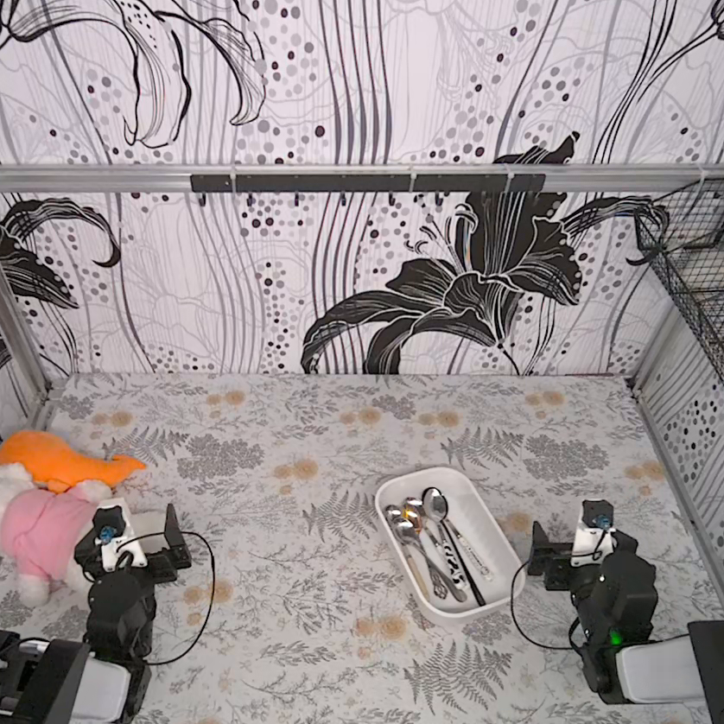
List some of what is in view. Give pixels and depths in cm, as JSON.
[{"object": "silver spoon white doraemon handle", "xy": [401, 525], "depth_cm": 99.9}, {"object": "silver spoon spotted handle", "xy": [451, 563], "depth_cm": 95.8}]
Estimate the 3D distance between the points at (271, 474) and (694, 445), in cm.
74.9
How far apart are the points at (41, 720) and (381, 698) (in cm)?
51.4
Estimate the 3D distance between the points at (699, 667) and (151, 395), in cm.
97.7
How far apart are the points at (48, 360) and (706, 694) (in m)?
1.156
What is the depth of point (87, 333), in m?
1.191
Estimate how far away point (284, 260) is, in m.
1.074
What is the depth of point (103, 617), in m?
0.675
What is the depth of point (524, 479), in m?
1.096
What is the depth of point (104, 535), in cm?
73.3
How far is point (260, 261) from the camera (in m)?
1.079
